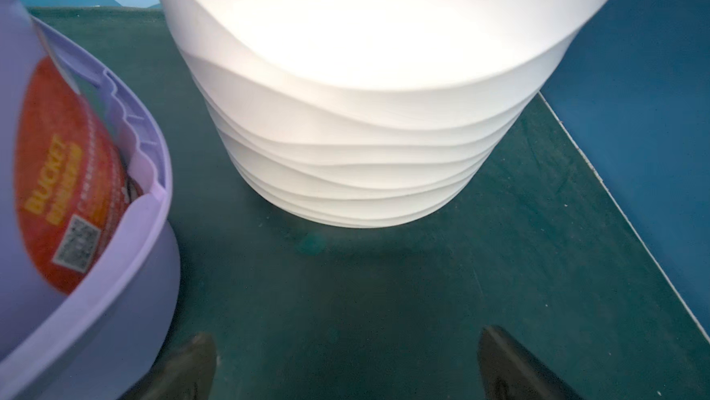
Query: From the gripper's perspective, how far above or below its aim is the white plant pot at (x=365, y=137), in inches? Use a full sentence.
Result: The gripper's vertical error to the white plant pot at (x=365, y=137), expressed in its own frame, is 2.3 in up.
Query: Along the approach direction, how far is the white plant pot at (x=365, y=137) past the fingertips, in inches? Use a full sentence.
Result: In the gripper's forward direction, the gap from the tips to the white plant pot at (x=365, y=137) measures 2.1 in.
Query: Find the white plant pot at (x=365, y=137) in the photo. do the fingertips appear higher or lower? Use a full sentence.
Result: The fingertips are lower in the photo.
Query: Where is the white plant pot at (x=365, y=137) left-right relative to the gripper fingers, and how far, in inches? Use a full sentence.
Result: The TCP must translate sideways to align with the white plant pot at (x=365, y=137), by 0.3 in right.
